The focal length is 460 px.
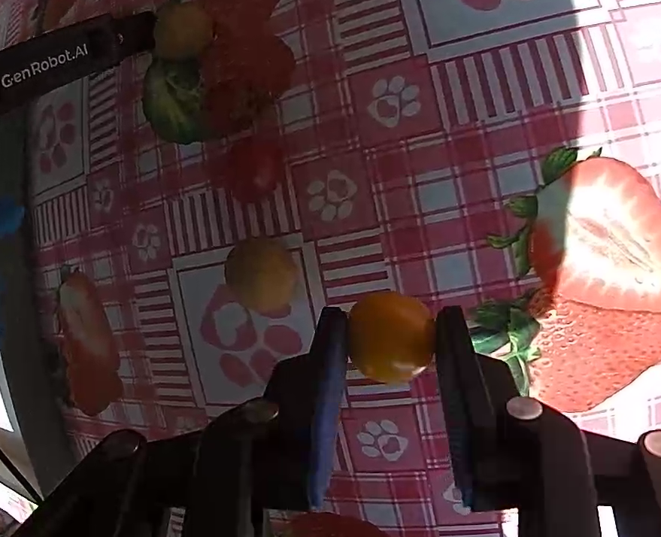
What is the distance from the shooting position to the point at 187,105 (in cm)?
18.9

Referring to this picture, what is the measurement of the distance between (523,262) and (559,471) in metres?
0.094

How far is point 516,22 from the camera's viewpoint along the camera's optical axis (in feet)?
0.431

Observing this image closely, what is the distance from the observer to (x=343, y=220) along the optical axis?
16.4 centimetres

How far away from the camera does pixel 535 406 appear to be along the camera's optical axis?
7.3cm

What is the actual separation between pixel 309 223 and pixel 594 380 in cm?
11.5

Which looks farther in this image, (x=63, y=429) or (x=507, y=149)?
(x=63, y=429)

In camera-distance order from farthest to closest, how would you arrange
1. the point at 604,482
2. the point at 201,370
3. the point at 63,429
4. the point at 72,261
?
1. the point at 63,429
2. the point at 72,261
3. the point at 201,370
4. the point at 604,482

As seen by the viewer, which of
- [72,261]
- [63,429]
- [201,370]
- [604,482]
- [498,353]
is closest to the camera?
[604,482]

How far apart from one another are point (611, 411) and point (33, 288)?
1.020 feet

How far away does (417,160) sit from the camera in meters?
0.151

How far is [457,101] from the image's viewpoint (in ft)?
0.472

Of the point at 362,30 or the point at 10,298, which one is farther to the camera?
the point at 10,298

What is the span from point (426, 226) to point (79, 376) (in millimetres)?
216

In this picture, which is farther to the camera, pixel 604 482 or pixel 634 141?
pixel 634 141

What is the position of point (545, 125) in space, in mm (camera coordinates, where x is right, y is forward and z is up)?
(69, 132, 45)

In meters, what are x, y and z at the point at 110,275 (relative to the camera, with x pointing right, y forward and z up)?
(-0.113, 0.219, -0.007)

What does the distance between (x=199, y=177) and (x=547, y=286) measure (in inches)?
5.61

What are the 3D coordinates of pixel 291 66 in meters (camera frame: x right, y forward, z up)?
(-0.017, 0.167, 0.077)

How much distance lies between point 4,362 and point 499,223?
0.899 feet

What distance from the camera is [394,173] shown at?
0.154m

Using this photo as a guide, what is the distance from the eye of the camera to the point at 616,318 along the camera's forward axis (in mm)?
129

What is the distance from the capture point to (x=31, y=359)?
0.244 m
